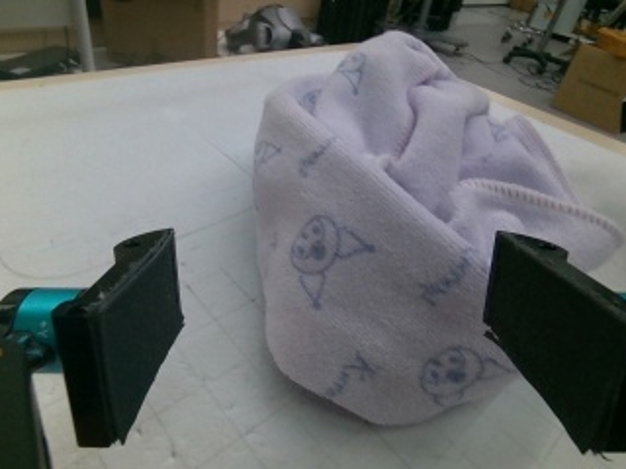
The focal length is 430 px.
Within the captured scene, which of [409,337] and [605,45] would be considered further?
[605,45]

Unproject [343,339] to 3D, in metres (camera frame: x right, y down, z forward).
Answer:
(0.010, 0.034, 0.138)

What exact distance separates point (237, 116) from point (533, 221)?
26.2 centimetres

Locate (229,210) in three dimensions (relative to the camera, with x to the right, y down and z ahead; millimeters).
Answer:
(-48, -14, 243)

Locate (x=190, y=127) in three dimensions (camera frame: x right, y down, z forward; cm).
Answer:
(-9.2, -8.0, 31.5)

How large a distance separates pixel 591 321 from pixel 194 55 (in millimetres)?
2365

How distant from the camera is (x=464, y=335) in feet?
0.42

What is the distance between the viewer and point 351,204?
0.12 meters

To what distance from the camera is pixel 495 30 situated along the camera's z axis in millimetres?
4178

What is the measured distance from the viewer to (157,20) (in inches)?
79.83

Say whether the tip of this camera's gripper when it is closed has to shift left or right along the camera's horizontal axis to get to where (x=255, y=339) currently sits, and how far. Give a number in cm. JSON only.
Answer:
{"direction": "left", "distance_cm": 2.8}

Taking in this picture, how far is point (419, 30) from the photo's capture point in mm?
3366

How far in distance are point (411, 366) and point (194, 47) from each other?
7.531 feet

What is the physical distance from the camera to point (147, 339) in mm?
80

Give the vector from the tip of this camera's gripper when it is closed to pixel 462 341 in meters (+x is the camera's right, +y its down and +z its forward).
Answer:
(0.042, 0.025, 0.018)

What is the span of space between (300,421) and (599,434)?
10.5cm

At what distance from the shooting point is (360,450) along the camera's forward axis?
147mm

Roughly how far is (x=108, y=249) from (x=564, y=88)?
2.91 meters

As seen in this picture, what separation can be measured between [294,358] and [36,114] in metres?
0.28

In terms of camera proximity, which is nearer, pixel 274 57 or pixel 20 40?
pixel 274 57

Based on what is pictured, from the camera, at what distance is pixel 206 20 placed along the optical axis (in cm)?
204.4

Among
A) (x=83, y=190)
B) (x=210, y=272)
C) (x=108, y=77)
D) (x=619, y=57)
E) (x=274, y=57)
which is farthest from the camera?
(x=619, y=57)

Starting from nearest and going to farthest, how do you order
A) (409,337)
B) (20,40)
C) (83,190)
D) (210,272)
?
(409,337), (210,272), (83,190), (20,40)

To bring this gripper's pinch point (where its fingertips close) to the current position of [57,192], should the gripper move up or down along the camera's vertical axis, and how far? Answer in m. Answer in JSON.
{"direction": "up", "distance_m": 0.031}

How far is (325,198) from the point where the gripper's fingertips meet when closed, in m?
0.02

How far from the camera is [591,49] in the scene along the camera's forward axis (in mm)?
2347

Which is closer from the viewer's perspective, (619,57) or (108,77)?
(108,77)
